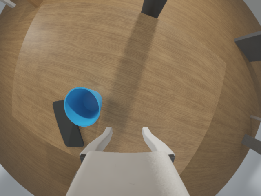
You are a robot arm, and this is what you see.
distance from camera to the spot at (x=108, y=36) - 258 millimeters.
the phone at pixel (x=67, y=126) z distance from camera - 279 millimeters.
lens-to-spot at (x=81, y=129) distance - 291 millimeters.
